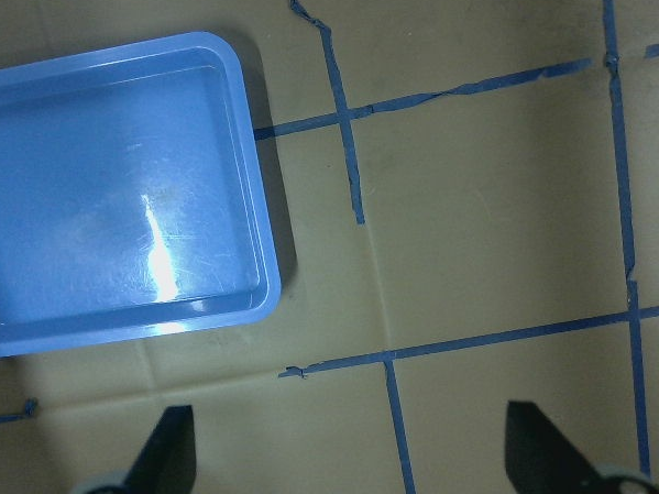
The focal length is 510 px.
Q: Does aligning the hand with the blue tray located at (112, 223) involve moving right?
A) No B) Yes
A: A
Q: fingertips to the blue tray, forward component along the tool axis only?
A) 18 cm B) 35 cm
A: B
